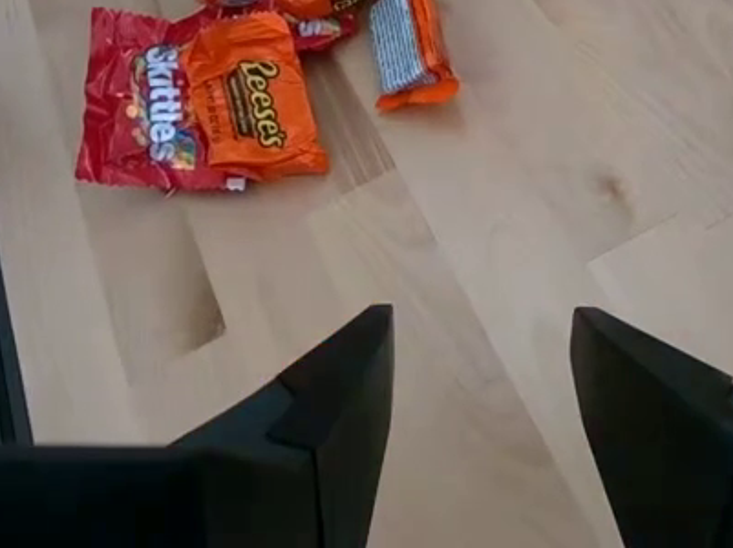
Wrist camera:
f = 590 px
Q: Is the red shiny packet near x=145, y=148 lost if only the left half of the frame is kept?
A: no
Q: To avoid crossing, the arm entering from the image's left edge should take which object, the orange packet near x=417, y=79 or the orange pack near x=247, y=83?
A: the orange pack
Q: If the image were rotated by 180 degrees, would the red shiny packet near x=145, y=148 lie to the right or left of the orange packet near x=417, y=79?
A: right
